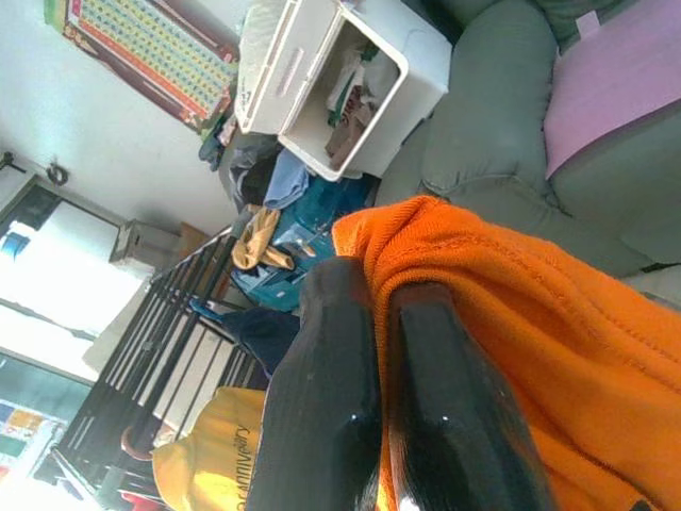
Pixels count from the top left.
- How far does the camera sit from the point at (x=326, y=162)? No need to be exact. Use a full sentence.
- From the viewpoint of this photo, the point at (x=326, y=162) is 112 centimeters away.
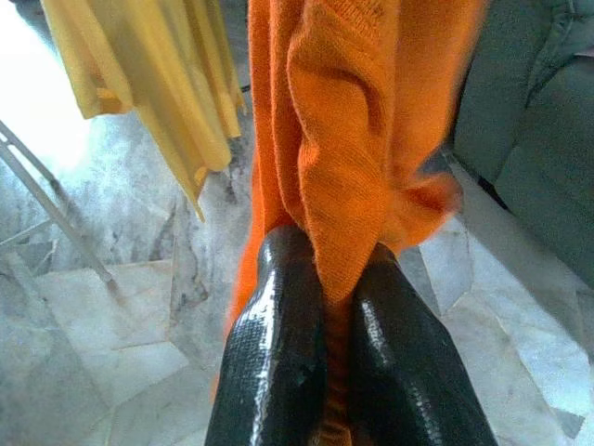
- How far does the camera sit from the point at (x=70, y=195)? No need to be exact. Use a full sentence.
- From the viewpoint of this photo, the point at (x=70, y=195) is 103 centimeters away.
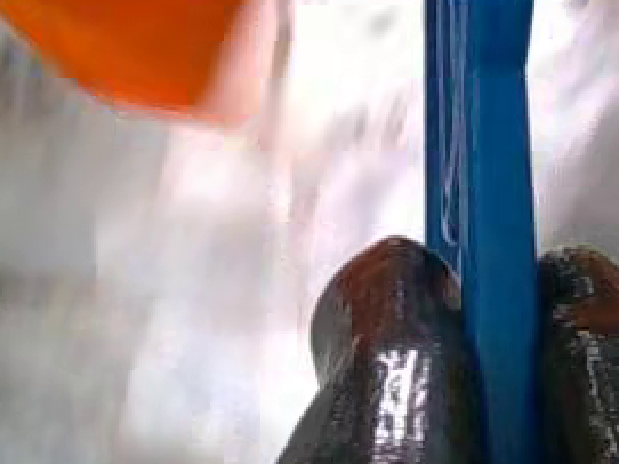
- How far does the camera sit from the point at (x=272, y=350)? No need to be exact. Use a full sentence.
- From the viewpoint of this photo, the point at (x=272, y=350) is 93 centimeters away.
